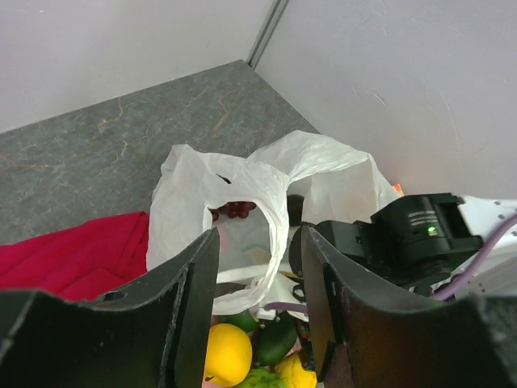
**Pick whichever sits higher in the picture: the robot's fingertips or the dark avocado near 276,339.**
The robot's fingertips

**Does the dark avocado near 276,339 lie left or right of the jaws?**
Right

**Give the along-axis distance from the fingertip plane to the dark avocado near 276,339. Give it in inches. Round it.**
2 inches

